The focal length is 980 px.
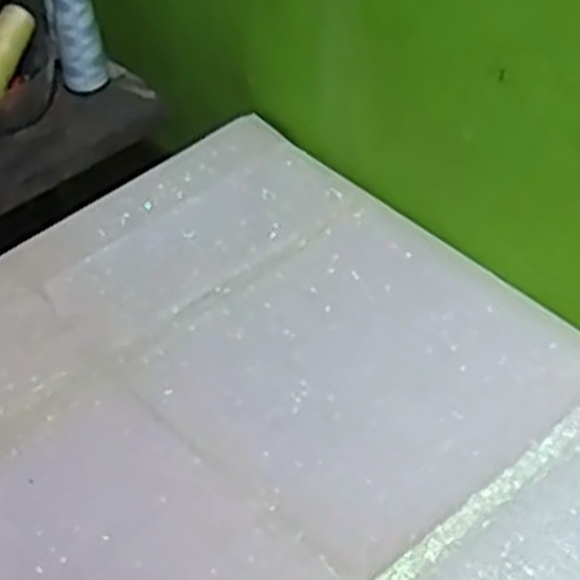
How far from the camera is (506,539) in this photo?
2.119 ft

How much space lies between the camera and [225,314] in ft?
2.608

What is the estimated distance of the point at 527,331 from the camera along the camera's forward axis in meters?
0.784

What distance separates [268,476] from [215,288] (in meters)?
0.192

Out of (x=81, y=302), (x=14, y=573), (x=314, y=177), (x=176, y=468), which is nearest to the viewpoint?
(x=14, y=573)

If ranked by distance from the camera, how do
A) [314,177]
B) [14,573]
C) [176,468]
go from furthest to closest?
[314,177]
[176,468]
[14,573]

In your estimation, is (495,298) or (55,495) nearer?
(55,495)

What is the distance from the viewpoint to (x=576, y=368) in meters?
0.754

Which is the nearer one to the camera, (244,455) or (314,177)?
(244,455)

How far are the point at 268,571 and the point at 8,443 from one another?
0.710 feet

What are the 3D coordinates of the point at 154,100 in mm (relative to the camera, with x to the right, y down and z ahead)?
(-139, -192, 1013)

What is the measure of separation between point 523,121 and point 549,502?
0.876 feet

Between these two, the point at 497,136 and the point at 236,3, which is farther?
the point at 236,3

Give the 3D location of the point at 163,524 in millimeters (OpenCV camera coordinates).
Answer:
(-87, 163, 668)

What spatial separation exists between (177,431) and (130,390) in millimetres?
51

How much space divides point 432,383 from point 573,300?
0.126m

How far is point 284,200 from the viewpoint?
883 mm

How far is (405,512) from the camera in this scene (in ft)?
2.168

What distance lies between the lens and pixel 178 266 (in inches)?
32.71

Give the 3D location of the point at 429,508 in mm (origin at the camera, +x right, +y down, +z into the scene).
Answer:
(93, 146, 661)

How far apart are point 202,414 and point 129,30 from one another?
1.574ft

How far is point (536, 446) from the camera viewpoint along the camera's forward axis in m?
0.699

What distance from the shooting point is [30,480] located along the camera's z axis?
68.4 centimetres
